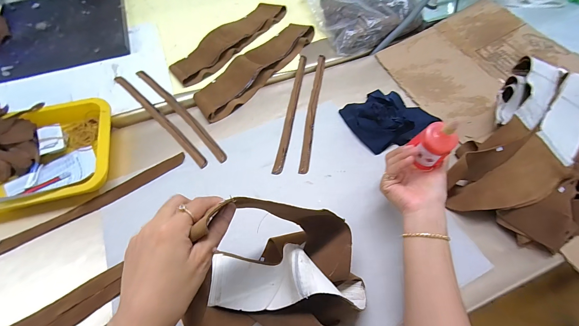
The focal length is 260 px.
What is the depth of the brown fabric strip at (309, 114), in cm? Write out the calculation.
Edges: (321, 55), (302, 174)
Actual span ≈ 25.7 cm
Span in the image = √((321 − 302)² + (174 − 55)²) = 121 px
Depth = focal length × actual span / span in the image = 260 × 25.7 / 121 = 55.2 cm
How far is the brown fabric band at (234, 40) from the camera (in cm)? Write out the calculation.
Edges: (181, 84), (279, 5)
Actual span ≈ 31.4 cm
Span in the image = √((279 − 181)² + (84 − 5)²) = 126 px
Depth = focal length × actual span / span in the image = 260 × 31.4 / 126 = 64.8 cm
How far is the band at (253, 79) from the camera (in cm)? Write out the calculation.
Edges: (206, 119), (311, 26)
Actual span ≈ 32.5 cm
Span in the image = √((311 − 206)² + (119 − 26)²) = 140 px
Depth = focal length × actual span / span in the image = 260 × 32.5 / 140 = 60.4 cm
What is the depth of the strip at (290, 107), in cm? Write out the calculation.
Edges: (305, 56), (276, 174)
Actual span ≈ 25.8 cm
Span in the image = √((305 − 276)² + (174 − 56)²) = 122 px
Depth = focal length × actual span / span in the image = 260 × 25.8 / 122 = 55.0 cm
